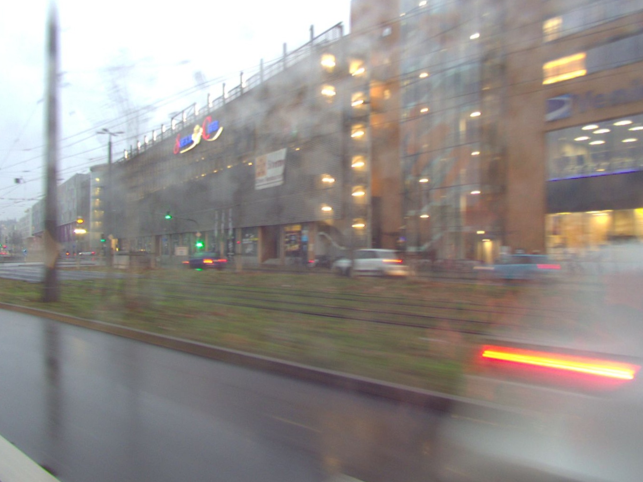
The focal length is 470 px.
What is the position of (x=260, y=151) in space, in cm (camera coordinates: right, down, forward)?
(-775, -1096, 5927)

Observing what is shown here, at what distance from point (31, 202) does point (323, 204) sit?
26415mm

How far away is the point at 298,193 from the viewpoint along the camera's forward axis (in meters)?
52.2

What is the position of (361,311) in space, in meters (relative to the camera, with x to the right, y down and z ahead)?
(1.02, 1.79, 12.45)

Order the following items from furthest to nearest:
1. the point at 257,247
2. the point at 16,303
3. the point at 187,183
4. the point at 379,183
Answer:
the point at 187,183 > the point at 257,247 > the point at 379,183 > the point at 16,303

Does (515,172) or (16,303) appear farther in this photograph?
(515,172)

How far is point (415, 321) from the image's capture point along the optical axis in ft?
35.2

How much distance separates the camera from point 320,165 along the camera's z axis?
48.6m

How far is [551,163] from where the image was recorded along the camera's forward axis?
36760 millimetres

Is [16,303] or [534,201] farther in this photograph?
[534,201]

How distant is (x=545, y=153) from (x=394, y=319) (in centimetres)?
3135

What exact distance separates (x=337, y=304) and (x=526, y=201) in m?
28.5

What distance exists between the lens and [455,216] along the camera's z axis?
4070 cm

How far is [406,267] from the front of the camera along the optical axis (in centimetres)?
2242

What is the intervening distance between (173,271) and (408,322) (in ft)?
88.5

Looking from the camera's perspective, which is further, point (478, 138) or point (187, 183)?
point (187, 183)

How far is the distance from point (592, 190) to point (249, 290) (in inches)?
1075

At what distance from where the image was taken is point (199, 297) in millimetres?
15918

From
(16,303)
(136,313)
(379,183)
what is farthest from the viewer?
(379,183)

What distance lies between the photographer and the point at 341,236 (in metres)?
48.9

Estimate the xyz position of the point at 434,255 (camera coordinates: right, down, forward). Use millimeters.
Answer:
(8937, 1135, 38440)

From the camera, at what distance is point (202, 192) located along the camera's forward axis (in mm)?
72220

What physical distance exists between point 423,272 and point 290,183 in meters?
32.4
